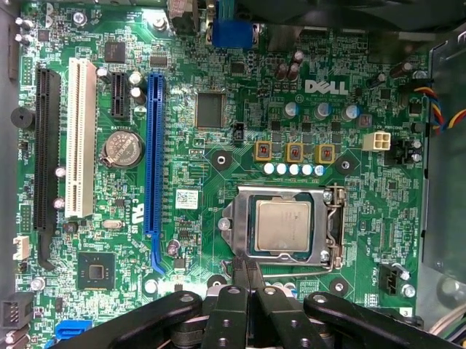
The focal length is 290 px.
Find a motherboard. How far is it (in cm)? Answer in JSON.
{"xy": [178, 154], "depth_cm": 17.4}
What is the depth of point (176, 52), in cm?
17.2
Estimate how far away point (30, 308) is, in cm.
17.0
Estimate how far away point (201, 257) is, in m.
0.18
